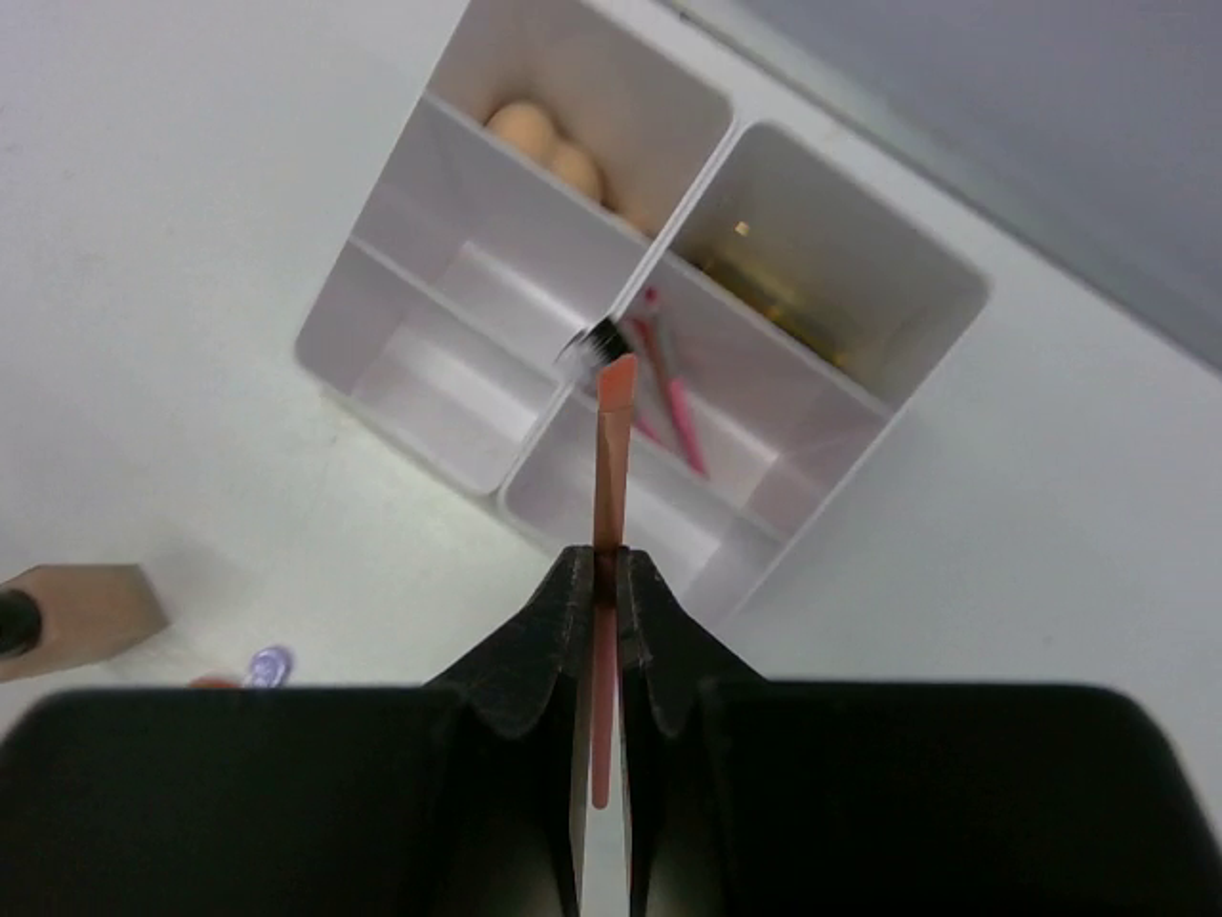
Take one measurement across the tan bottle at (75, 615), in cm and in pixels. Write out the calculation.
Physical size ≈ 3.8 cm
Endpoints: (67, 567), (85, 664)
Size in pixels = √((85 − 67)² + (664 − 567)²) = 99 px
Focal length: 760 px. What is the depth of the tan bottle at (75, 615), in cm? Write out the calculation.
Depth = focal length × physical size / size in pixels = 760 × 3.8 / 99 = 29.2 cm
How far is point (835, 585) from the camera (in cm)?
34.9
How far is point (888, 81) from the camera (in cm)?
39.3
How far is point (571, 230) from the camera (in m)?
0.273
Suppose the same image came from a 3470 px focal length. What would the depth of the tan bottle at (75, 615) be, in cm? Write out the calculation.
Depth = focal length × physical size / size in pixels = 3470 × 3.8 / 99 = 133.2 cm
